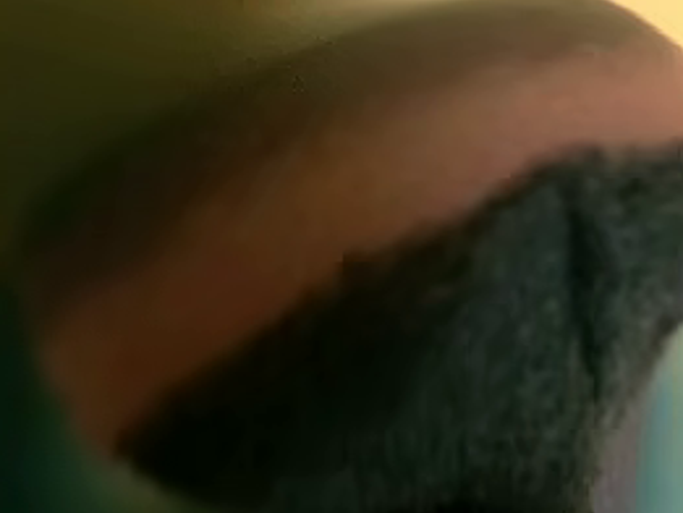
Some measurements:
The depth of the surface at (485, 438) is 7 cm.
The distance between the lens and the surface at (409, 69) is 7 cm.
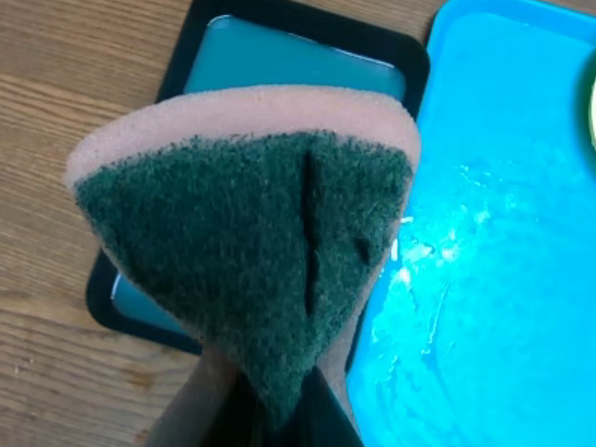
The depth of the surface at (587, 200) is 40 cm.
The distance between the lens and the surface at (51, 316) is 36 cm.
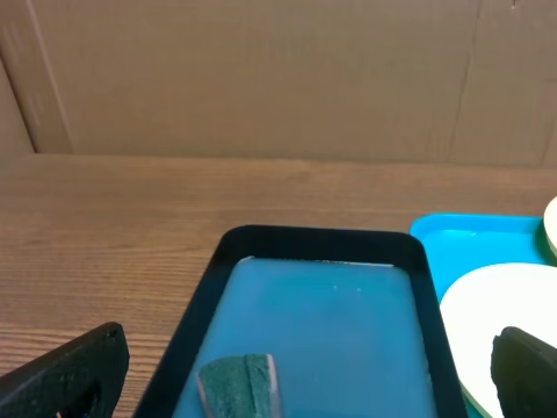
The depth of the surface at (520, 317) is 29 cm.
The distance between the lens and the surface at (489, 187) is 50 cm.
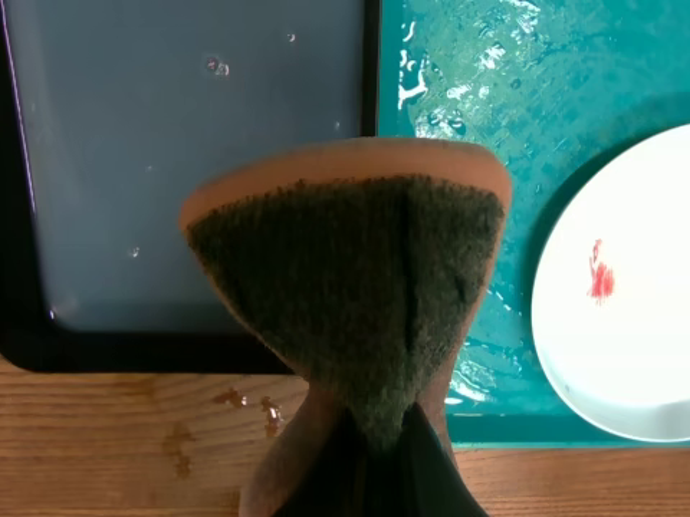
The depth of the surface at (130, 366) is 26 cm.
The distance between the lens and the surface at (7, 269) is 24 cm.
